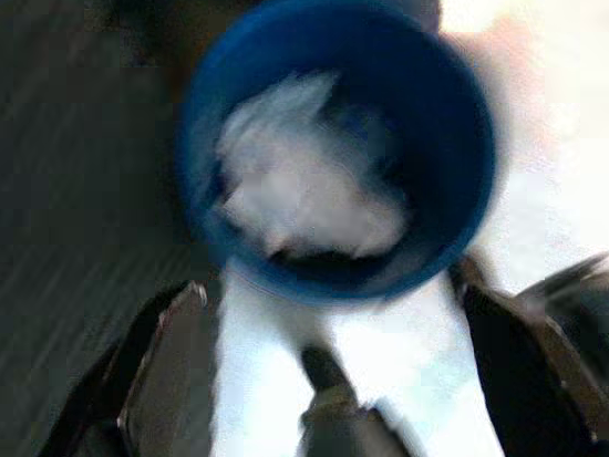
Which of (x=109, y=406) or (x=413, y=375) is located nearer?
(x=109, y=406)

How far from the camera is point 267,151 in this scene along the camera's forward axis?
1.725ft

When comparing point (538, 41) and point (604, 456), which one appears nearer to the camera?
point (604, 456)

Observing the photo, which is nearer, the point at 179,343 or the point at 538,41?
the point at 179,343

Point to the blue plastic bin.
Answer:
(452,149)

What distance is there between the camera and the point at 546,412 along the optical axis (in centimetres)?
7.5

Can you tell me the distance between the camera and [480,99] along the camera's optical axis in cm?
40.5

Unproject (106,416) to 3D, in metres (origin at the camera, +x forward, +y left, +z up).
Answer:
(0.068, 0.030, -0.028)

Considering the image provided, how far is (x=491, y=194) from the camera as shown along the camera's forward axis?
404 mm

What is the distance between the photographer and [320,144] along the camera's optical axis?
542mm

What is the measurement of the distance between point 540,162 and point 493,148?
357mm

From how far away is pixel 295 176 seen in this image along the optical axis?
53.0cm

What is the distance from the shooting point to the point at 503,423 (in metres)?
0.091

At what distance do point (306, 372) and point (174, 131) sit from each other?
0.386 metres

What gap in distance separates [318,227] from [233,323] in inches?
8.89

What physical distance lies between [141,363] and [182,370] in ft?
0.067

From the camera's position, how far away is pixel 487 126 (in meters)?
0.400

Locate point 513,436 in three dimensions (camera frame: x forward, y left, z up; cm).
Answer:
(8.7, -4.0, -4.0)
